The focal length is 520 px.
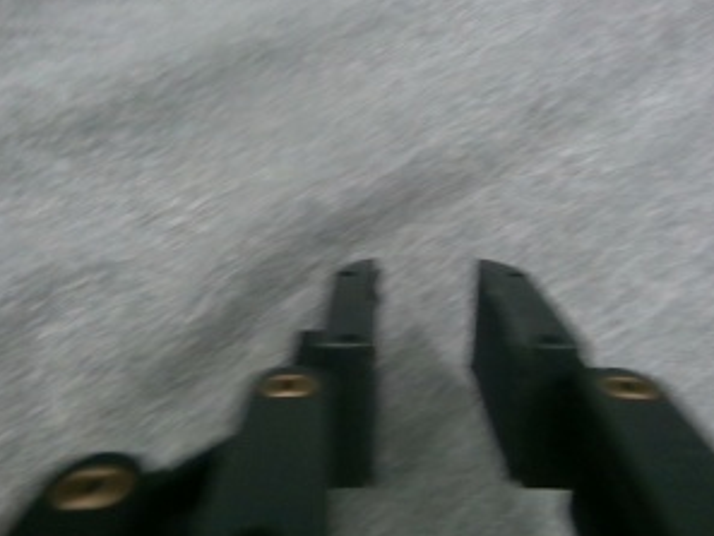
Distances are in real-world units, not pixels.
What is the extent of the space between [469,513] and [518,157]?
98 millimetres

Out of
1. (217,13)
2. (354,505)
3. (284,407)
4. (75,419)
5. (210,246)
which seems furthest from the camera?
(217,13)

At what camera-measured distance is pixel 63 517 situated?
55mm

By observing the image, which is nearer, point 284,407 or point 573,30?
point 284,407

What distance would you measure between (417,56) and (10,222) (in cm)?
12.6

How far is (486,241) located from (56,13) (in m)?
0.152

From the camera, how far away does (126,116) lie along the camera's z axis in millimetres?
151

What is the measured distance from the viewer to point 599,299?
0.429 feet

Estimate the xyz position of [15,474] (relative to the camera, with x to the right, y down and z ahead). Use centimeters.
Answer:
(-6.9, 4.2, 10.6)

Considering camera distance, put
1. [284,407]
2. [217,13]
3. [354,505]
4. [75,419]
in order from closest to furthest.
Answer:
[284,407], [354,505], [75,419], [217,13]

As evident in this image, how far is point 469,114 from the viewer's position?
6.24 inches

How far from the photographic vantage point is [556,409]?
0.240 ft

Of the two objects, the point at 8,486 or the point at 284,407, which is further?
the point at 8,486

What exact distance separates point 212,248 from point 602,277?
10.1 centimetres

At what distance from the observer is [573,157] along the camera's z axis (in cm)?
15.3

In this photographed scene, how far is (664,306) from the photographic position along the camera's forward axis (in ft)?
0.432

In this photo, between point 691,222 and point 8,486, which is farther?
point 691,222

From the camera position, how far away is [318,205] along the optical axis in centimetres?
14.1

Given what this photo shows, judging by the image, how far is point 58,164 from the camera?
14.3 cm

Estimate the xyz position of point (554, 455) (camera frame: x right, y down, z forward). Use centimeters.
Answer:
(2.9, 2.7, 7.4)

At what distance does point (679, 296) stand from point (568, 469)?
0.085m

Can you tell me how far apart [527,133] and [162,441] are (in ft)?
0.422

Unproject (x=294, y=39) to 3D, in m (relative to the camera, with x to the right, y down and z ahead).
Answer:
(-0.020, -0.073, 0.169)
